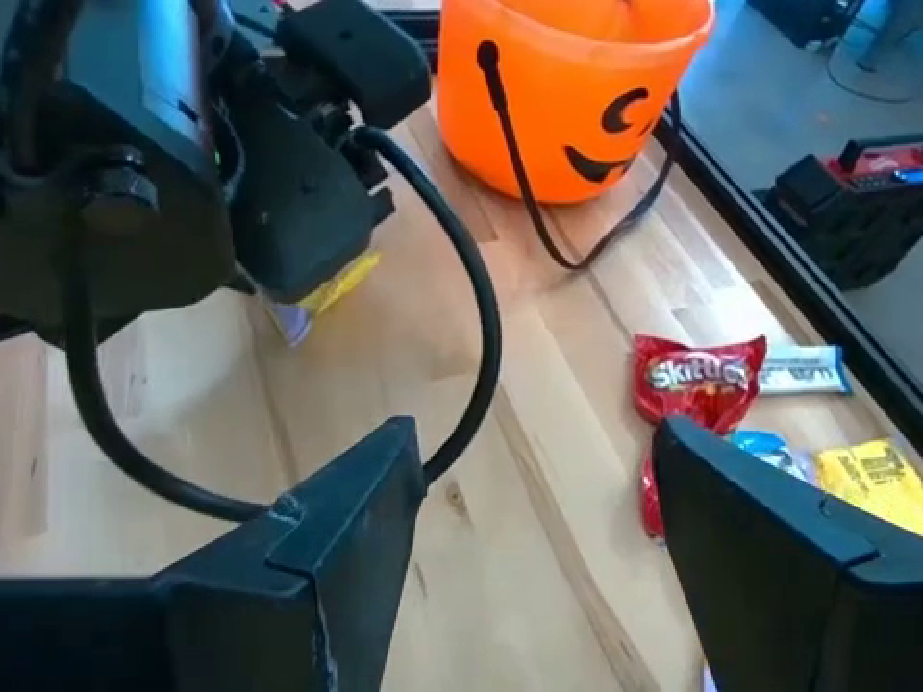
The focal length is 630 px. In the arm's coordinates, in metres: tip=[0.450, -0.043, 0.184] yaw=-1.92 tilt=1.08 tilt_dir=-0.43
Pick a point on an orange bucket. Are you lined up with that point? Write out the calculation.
Orange bucket: at (593, 58)
Where the gripper would land if it went straight down: (446, 689)
Gap right in the picture ≈ 0.052 m
Gap up in the picture ≈ 0.274 m
Picture right, in the arm's axes = (cos(yaw), sin(yaw)) = (cos(-1.92), sin(-1.92)) = (-0.342, -0.940)
Picture up, in the arm's axes = (-sin(yaw), cos(yaw)) = (0.940, -0.342)
Move = gap right × picture right + gap up × picture up = 0.052 × (-0.342, -0.940) + 0.274 × (0.940, -0.342) = (0.240, -0.143) m
Target = tip + move = (0.450, -0.043) + (0.240, -0.143) = (0.690, -0.186) m
Length of the move = √(0.240² + (-0.143)²) = 0.279 m
Lined up (within 0.02 m)? 0.279 ≥ 0.02, so no
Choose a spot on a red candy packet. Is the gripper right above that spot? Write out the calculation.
Red candy packet: at (695, 383)
Where the gripper would land if it went straight down: (446, 689)
Gap right in the picture ≈ 0.130 m
Gap up in the picture ≈ 0.153 m
Picture right, in the arm's axes = (cos(yaw), sin(yaw)) = (cos(-1.92), sin(-1.92)) = (-0.342, -0.940)
Picture up, in the arm's axes = (-sin(yaw), cos(yaw)) = (0.940, -0.342)
Move = gap right × picture right + gap up × picture up = 0.130 × (-0.342, -0.940) + 0.153 × (0.940, -0.342) = (0.099, -0.175) m
Target = tip + move = (0.450, -0.043) + (0.099, -0.175) = (0.549, -0.218) m
Length of the move = √(0.099² + (-0.175)²) = 0.201 m
Lined up (within 0.02 m)? 0.201 ≥ 0.02, so no
